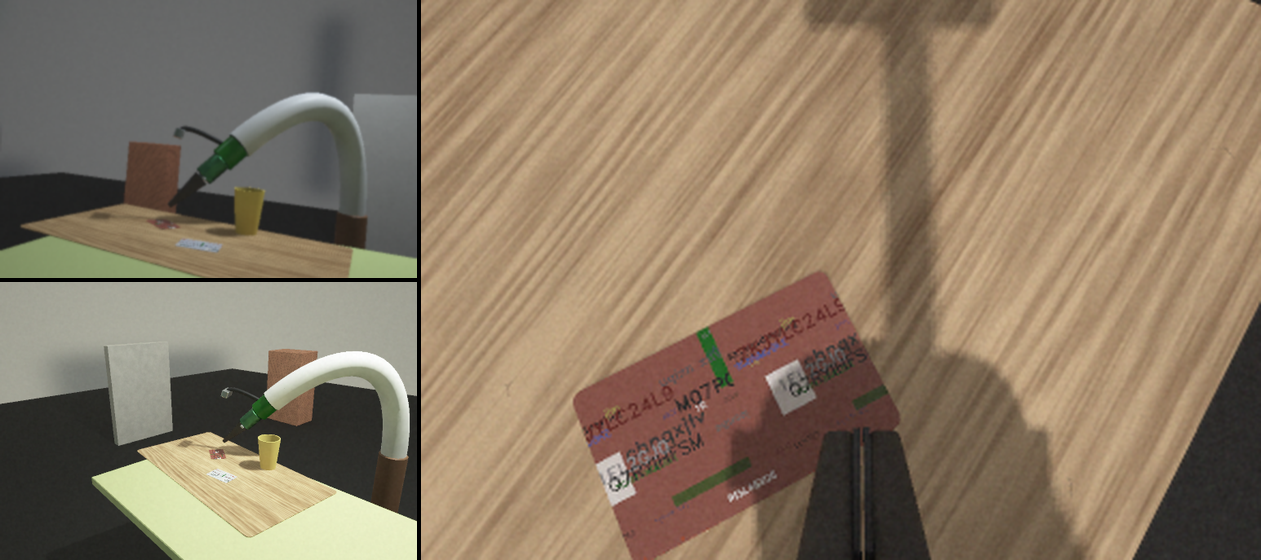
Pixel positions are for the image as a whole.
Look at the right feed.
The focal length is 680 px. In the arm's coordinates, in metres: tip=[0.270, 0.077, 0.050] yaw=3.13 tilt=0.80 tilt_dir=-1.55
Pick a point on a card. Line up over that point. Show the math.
Card: at (730, 415)
Where the gripper would land if lowered vertically: (865, 450)
Offset right in the image ~ -0.040 m
Offset up in the image ~ 0.011 m
Image right, in the arm's axes = (cos(yaw), sin(yaw)) = (cos(3.13), sin(3.13)) = (-1.000, 0.012)
Image up, in the arm's axes = (-sin(yaw), cos(yaw)) = (-0.012, -1.000)
Move = offset right * image right + offset up * image up = -0.040 * (-1.000, 0.012) + 0.011 * (-0.012, -1.000) = (0.040, -0.011) m
Target = tip + move = (0.270, 0.077) + (0.040, -0.011) = (0.310, 0.066) m
Length of the move = sqrt(0.040**2 + (-0.011)**2) = 0.041 m
Lined up before the move (within 0.02 m)? 0.041 >= 0.02, so no
